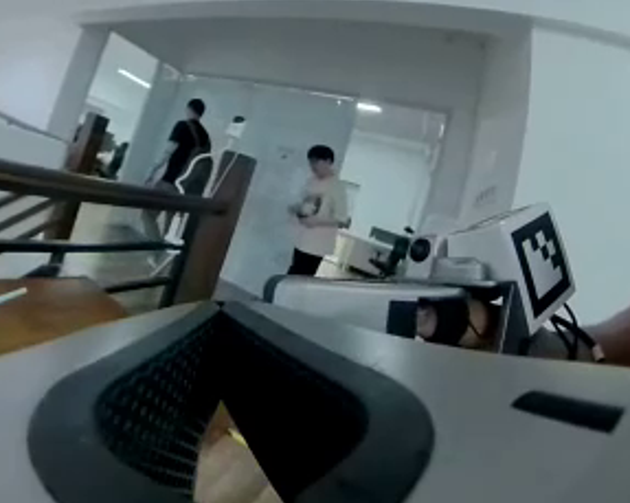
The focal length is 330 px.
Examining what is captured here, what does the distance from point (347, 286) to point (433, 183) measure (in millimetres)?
3338

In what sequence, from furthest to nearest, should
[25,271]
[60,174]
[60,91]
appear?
[60,91] → [25,271] → [60,174]

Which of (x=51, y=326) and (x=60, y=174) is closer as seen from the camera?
(x=51, y=326)

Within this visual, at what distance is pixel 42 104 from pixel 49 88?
0.19 meters

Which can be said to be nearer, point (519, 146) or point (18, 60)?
point (519, 146)

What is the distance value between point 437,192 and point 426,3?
7.004 feet

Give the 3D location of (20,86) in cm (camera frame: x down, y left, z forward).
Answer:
(-178.5, 352.9, 264.6)

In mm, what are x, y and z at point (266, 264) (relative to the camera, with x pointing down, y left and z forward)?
(160, 537, 3885)

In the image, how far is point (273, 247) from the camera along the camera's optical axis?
12.616ft

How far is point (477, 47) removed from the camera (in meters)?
2.95

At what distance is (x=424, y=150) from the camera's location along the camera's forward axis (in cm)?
358.3

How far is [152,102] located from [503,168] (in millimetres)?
4156

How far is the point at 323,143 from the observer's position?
359.0 centimetres

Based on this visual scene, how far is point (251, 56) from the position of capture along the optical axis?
3548mm

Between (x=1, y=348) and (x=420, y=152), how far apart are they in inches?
148.77

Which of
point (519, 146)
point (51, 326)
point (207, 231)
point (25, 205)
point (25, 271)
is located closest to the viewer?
point (51, 326)

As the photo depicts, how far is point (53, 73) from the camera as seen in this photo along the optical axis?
246.0 centimetres

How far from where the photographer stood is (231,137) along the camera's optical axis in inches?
62.30

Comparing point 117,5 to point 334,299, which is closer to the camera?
point 334,299

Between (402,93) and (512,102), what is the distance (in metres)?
1.84

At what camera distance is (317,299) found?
17.6 cm

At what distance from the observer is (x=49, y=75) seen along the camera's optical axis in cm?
247.3

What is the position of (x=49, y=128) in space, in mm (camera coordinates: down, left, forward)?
(-1110, 2699, 2536)
